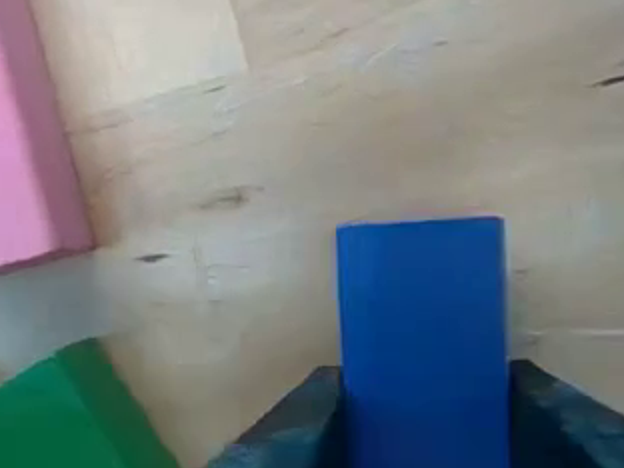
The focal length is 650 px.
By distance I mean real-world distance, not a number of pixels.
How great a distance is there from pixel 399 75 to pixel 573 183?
0.03 meters

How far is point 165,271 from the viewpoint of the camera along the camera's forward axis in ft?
0.33

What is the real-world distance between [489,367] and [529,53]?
4.6 centimetres

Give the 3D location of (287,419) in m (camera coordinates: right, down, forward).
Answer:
(-0.003, 0.023, 0.081)

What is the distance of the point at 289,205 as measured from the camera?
99 mm

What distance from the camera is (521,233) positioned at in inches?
3.74

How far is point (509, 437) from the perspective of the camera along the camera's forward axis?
0.09 metres

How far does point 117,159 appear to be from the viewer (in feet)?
0.34

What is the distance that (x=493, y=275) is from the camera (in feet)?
0.29

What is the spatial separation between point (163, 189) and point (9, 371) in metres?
0.04

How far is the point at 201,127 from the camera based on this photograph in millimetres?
101

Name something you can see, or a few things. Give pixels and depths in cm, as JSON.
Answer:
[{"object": "blue block", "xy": [423, 377], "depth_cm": 8.9}]

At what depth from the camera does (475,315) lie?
0.09 metres

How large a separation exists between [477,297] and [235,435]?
44 mm

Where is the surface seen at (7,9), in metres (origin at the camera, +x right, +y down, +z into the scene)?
(-0.041, -0.031, 0.095)
